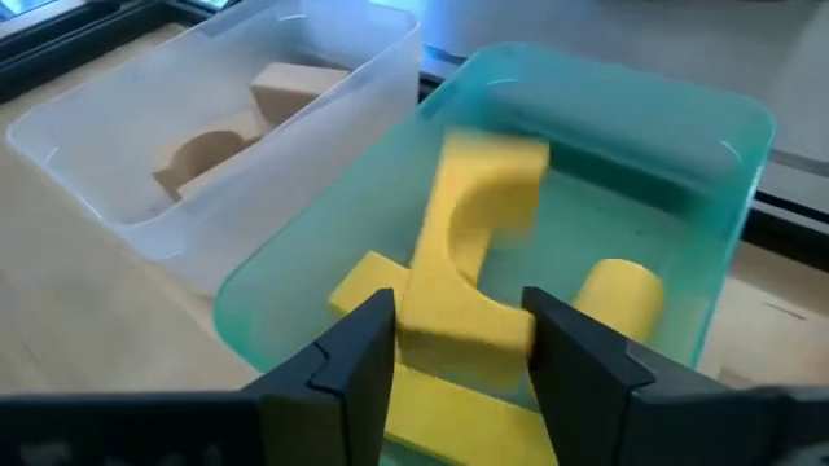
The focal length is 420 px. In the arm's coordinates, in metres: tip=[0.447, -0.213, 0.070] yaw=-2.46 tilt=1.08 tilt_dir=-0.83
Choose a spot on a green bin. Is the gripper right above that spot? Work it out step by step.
Green bin: at (685, 123)
Going straight down, the gripper lands at: (470, 390)
Offset right in the image ≈ 0.103 m
Offset up in the image ≈ 0.099 m
Image right, in the arm's axes = (cos(yaw), sin(yaw)) = (cos(-2.46), sin(-2.46)) = (-0.777, -0.630)
Image up, in the arm's axes = (-sin(yaw), cos(yaw)) = (0.630, -0.777)
Move = offset right × image right + offset up × image up = 0.103 × (-0.777, -0.630) + 0.099 × (0.630, -0.777) = (-0.018, -0.142) m
Goal = tip + move = (0.447, -0.213) + (-0.018, -0.142) = (0.429, -0.355) m
Length of the move = √((-0.018)² + (-0.142)²) = 0.143 m
Lined up (within 0.02 m)? 0.143 ≥ 0.02, so no
